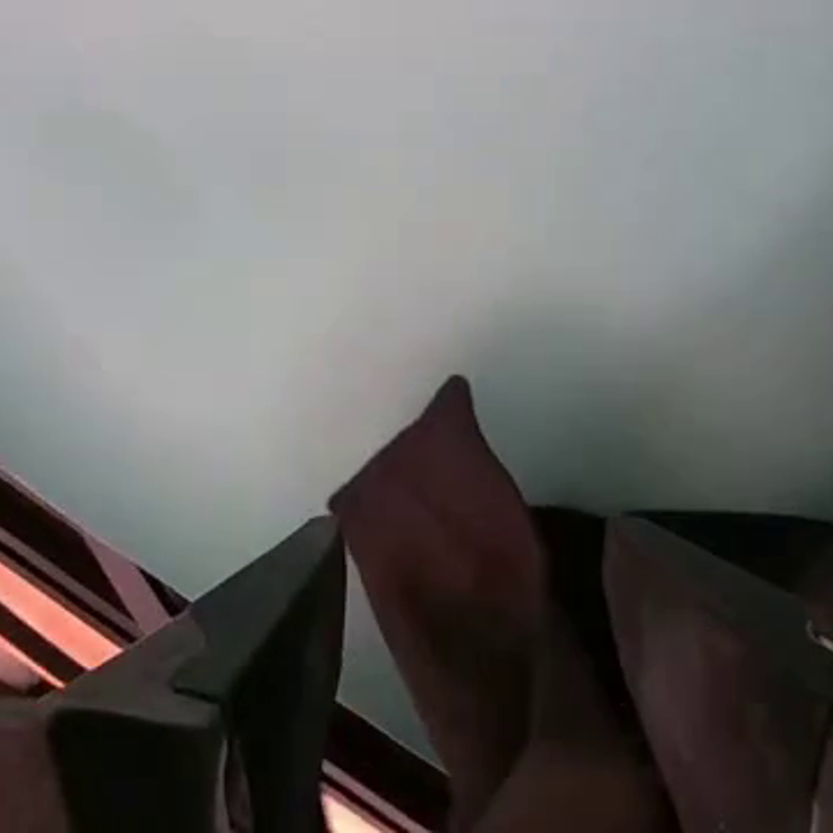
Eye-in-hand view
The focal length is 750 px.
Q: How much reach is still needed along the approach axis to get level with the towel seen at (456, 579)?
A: 4.3 centimetres
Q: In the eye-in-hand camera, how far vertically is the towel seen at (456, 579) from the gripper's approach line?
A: Down 3.1 centimetres
